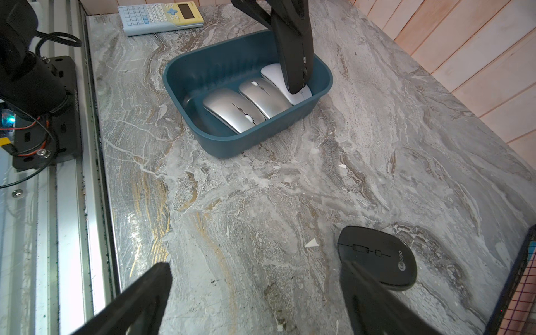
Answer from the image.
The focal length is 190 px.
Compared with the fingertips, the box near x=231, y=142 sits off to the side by 33 millimetres left.
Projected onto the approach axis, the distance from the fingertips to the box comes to 152 millimetres.
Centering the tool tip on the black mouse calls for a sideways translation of 141 millimetres right.
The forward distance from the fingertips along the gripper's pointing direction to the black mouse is 91 millimetres.
